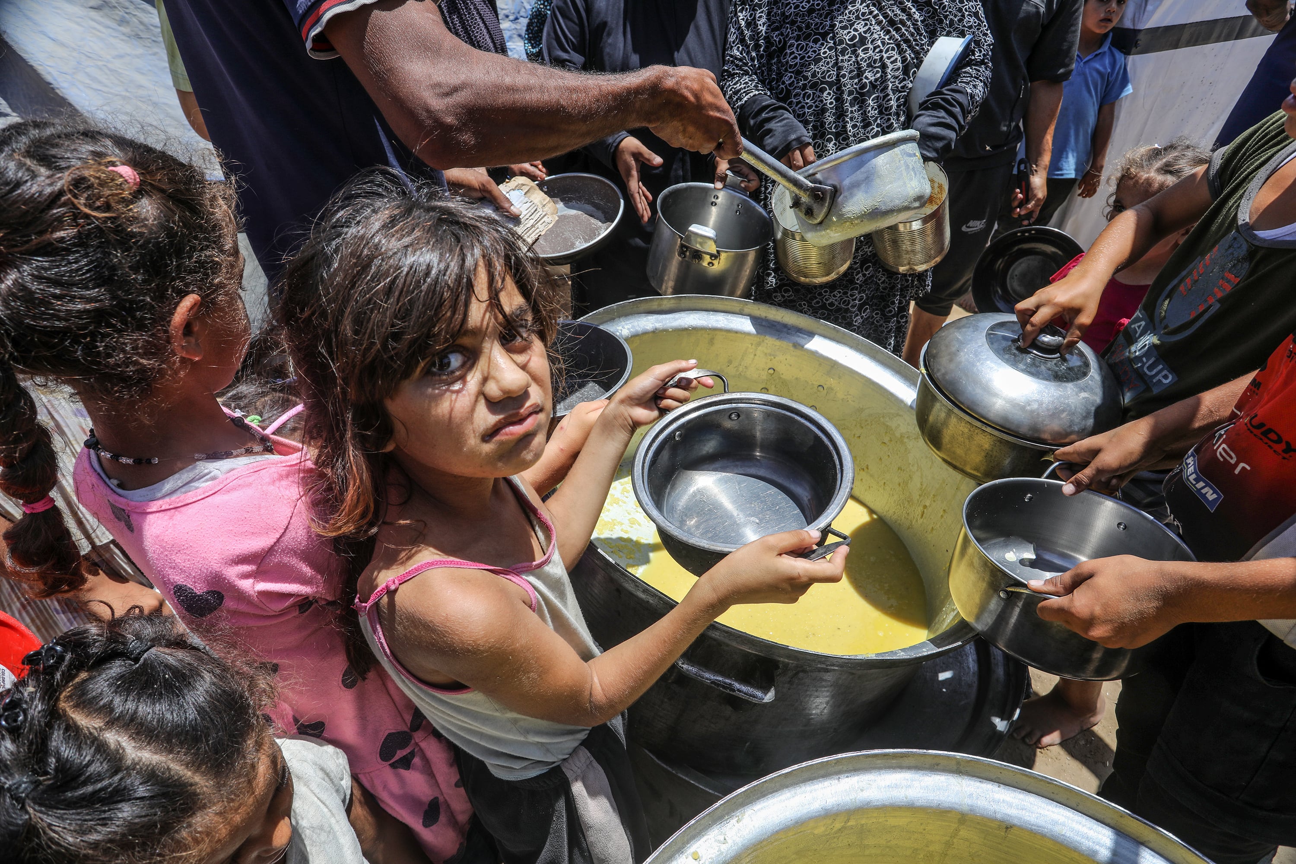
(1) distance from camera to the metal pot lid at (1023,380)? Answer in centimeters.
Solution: Approx. 98.3 centimeters
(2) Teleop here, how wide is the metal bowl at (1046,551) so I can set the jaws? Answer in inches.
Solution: Approx. 9.5 inches
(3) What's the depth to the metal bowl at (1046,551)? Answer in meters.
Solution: Approx. 1.023 meters
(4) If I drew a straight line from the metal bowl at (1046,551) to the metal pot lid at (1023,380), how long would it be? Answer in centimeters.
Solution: Approx. 20.9 centimeters
